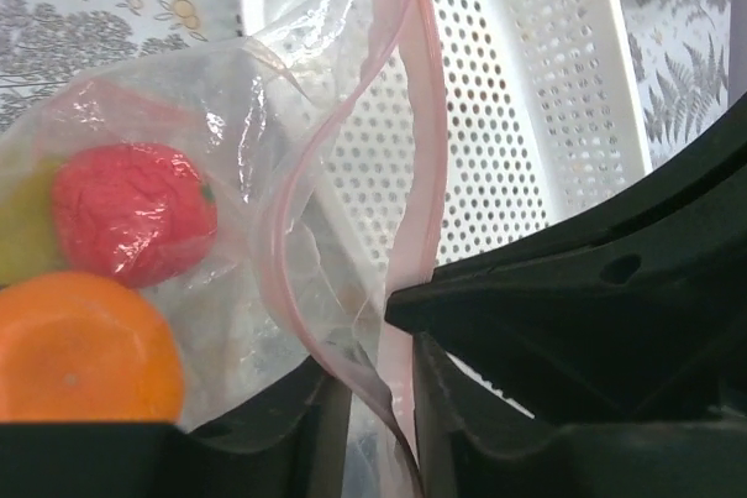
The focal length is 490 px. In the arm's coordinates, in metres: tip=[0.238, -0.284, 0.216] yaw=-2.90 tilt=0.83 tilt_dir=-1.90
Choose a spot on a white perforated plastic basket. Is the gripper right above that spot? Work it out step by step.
White perforated plastic basket: pixel (547, 140)
Spot straight below the gripper: (231, 255)
Offset right in the picture ≈ 0.262 m
Offset up in the picture ≈ 0.083 m
Picture right, in the arm's axes = (cos(yaw), sin(yaw)) = (cos(-2.90), sin(-2.90)) = (-0.971, -0.239)
Picture up, in the arm's axes = (-sin(yaw), cos(yaw)) = (0.239, -0.971)
Move = offset right · picture right + offset up · picture up = 0.262 · (-0.971, -0.239) + 0.083 · (0.239, -0.971) = (-0.235, -0.143) m
New position = tip + move = (0.238, -0.284) + (-0.235, -0.143) = (0.003, -0.427) m
Length of the move = √((-0.235)² + (-0.143)²) = 0.275 m
Lined up (within 0.02 m)? 0.275 ≥ 0.02, so no
